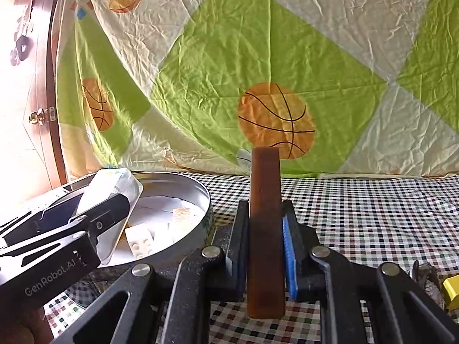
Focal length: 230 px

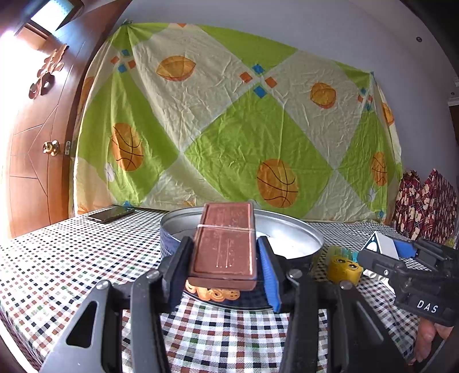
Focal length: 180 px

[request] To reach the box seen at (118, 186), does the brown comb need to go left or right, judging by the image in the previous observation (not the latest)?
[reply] left
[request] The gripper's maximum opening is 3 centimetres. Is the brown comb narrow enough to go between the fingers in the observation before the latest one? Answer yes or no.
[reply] yes
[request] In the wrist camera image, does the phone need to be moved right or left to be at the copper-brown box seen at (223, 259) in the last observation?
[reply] right
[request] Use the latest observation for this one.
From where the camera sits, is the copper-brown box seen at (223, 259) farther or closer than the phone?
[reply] closer
